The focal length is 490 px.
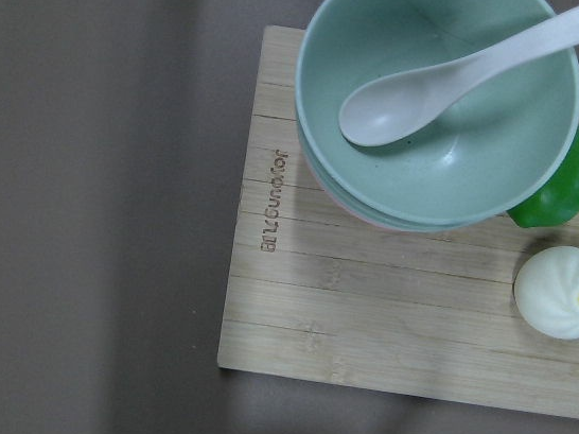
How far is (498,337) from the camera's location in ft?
1.074

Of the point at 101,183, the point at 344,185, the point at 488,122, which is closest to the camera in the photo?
the point at 344,185

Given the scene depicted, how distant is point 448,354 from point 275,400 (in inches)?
4.93

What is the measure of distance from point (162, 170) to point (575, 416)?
0.332 metres

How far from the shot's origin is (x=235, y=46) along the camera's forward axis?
0.354m

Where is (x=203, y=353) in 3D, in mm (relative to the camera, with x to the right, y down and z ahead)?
(-62, 98, 351)

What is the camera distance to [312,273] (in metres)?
0.333

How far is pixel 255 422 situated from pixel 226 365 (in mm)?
51

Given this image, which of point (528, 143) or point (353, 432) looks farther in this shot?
point (353, 432)

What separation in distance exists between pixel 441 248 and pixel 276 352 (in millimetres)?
133

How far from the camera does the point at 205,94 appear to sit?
0.354 m

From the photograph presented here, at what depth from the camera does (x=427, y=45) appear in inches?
10.95

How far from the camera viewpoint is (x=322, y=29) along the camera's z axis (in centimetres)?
23.8

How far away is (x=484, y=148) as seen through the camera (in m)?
0.267

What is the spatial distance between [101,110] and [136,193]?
65 millimetres

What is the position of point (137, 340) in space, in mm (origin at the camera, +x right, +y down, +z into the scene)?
(-109, 89, 354)

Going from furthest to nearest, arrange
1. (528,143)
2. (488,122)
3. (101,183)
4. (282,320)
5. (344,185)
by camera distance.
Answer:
(101,183), (282,320), (488,122), (528,143), (344,185)

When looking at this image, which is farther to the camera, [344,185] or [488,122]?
[488,122]

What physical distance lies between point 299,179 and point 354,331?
0.110 meters

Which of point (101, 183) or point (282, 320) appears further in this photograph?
point (101, 183)

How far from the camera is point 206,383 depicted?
13.82 inches

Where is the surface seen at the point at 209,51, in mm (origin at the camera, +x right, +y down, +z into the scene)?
(-57, -119, 355)

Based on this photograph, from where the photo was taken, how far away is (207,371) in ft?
1.152
